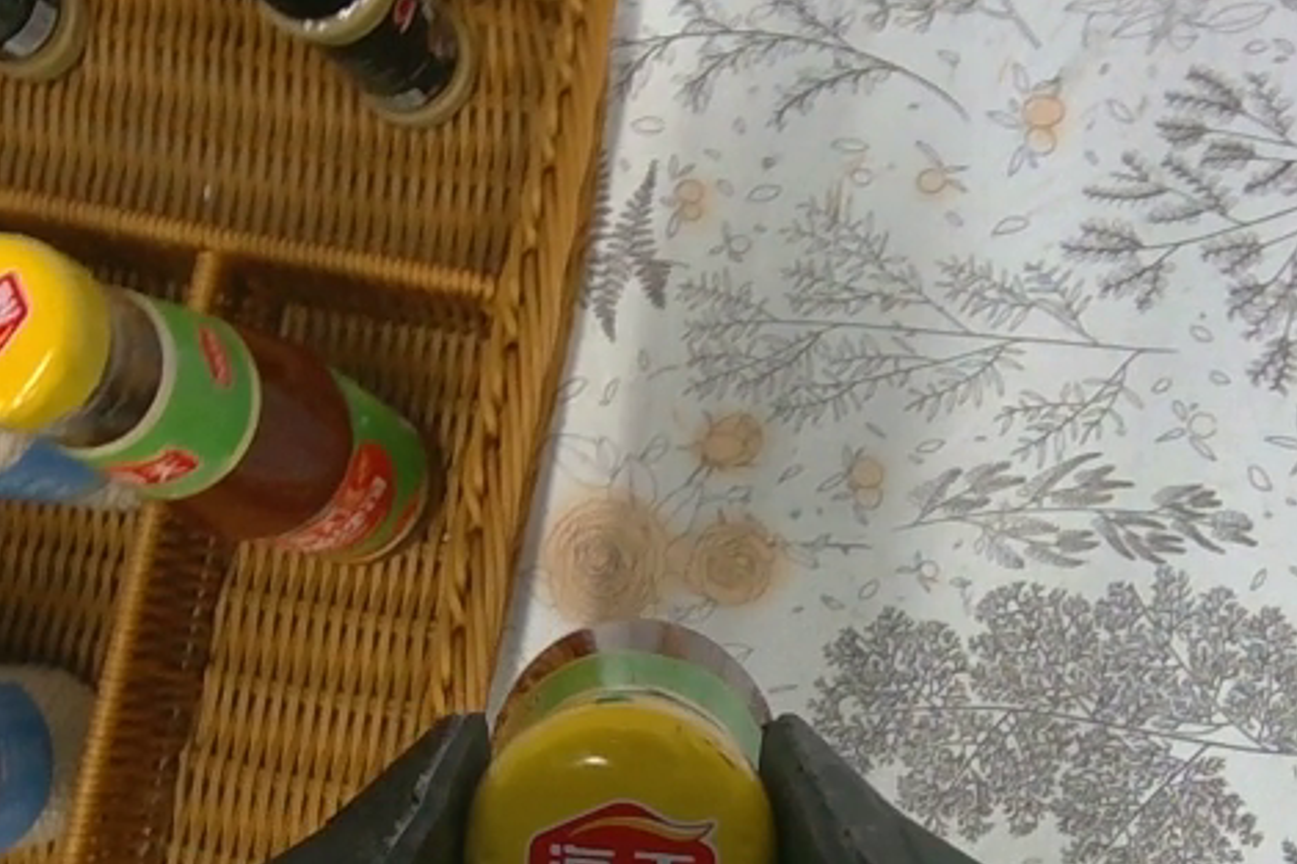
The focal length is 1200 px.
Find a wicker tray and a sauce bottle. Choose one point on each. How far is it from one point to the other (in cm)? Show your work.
Wicker tray: at (200, 161), depth ≈ 40.1 cm
Sauce bottle: at (183, 401), depth ≈ 23.8 cm
Difference across the image ≈ 11.9 cm
Depth difference = 40.1 - 23.8 = 16.3 cm
Straight-line distance = sqrt(difference across the image^2 + depth difference^2) = sqrt(11.9^2 + 16.3^2) = 20.2 cm
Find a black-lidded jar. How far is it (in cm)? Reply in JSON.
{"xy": [28, 9], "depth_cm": 37.6}
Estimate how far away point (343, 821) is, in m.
0.102
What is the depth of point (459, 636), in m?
0.335
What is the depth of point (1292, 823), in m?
0.369
